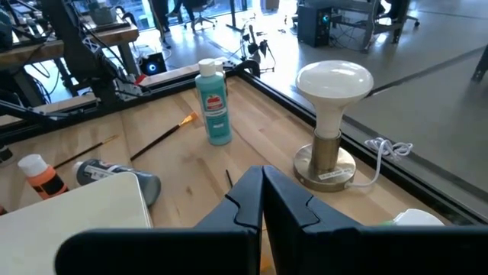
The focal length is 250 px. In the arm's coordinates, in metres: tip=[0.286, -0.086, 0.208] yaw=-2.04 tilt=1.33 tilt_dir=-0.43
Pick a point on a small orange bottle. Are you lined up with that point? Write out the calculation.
Small orange bottle: pixel (39, 175)
Where the gripper would land if lowered straight down: below the picture
Error right in the picture ≈ -0.321 m
Error up in the picture ≈ 0.176 m
Picture right, in the arm's axes = (cos(yaw), sin(yaw)) = (cos(-2.04), sin(-2.04)) = (-0.452, -0.892)
Picture up, in the arm's axes = (-sin(yaw), cos(yaw)) = (0.892, -0.452)
Move = error right · picture right + error up · picture up = -0.321 · (-0.452, -0.892) + 0.176 · (0.892, -0.452) = (0.302, 0.207) m
Target = tip + move = (0.286, -0.086) + (0.302, 0.207) = (0.588, 0.121) m
Length of the move = √(0.302² + 0.207²) = 0.366 m
Lined up (within 0.02 m)? 0.366 ≥ 0.02, so no
